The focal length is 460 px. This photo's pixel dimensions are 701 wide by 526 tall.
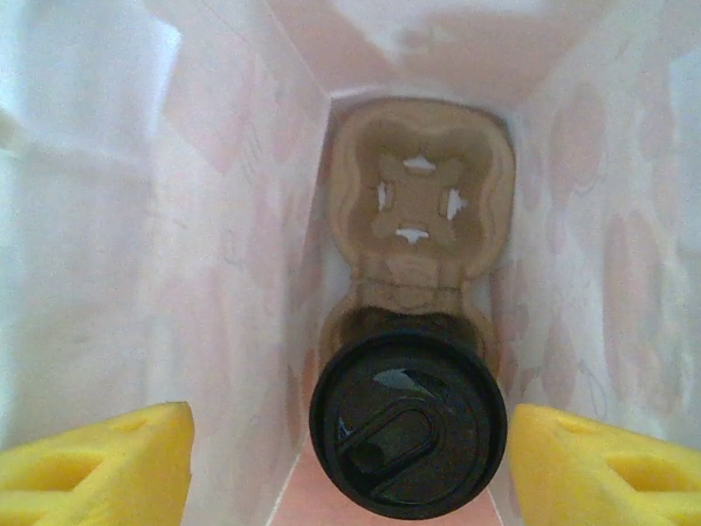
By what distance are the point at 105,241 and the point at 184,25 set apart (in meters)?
0.054

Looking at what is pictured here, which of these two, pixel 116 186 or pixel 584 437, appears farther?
pixel 116 186

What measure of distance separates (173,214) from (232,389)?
0.077 metres

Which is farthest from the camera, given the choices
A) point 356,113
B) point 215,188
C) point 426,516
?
point 356,113

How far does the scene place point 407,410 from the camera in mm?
198

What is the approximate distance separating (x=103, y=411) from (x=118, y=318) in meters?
0.020

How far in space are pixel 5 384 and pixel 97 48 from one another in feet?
0.202

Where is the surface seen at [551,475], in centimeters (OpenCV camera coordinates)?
(3.3, 3.5, 7.6)

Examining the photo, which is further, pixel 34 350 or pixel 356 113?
pixel 356 113

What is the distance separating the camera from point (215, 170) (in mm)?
138

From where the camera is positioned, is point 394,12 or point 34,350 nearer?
point 34,350

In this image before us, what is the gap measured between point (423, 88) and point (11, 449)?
221 mm

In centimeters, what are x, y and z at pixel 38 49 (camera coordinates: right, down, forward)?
(-5.1, -3.5, 7.3)

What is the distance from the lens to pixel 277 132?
185mm

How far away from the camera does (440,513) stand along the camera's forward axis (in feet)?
0.647

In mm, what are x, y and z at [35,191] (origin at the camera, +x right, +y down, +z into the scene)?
(-54, -12, 77)

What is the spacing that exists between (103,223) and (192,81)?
0.045 meters

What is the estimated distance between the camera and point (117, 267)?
100 mm

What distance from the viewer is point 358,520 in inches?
8.63

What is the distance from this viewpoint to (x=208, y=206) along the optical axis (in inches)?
5.41

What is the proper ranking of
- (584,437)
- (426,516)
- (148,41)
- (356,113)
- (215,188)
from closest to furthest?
(584,437)
(148,41)
(215,188)
(426,516)
(356,113)

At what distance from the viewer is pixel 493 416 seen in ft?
0.652

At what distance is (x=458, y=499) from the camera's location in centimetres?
19.6
